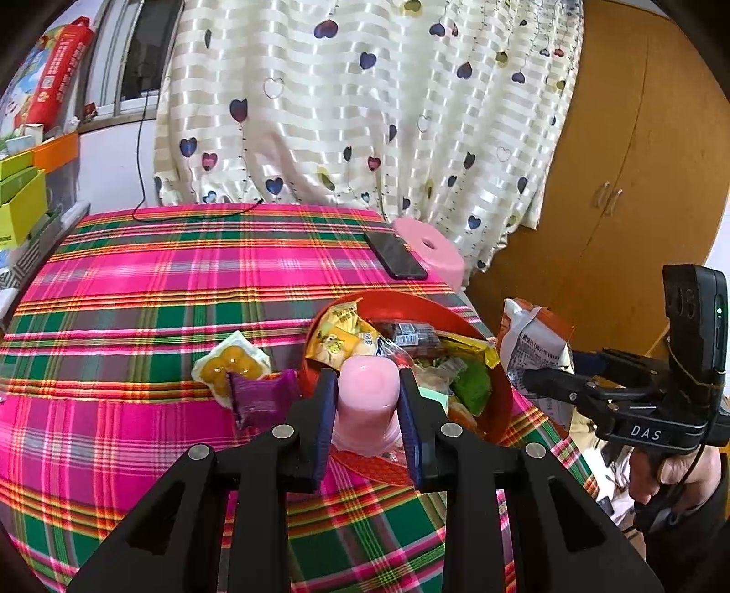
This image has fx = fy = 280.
Point (481, 278) lies at roughly 1.126m from the camera.
The red bowl seen at (494, 392) lies at roughly 0.271m from the camera.
The pink jelly cup seen at (365, 400) lies at roughly 0.104m from the camera.
Point (518, 220) lies at roughly 0.895m from the camera.
Point (126, 342) lies at roughly 0.228m from the camera.
Point (576, 147) lies at roughly 0.644m from the camera.
For point (282, 395) versus point (433, 285), the deeper object is point (433, 285).
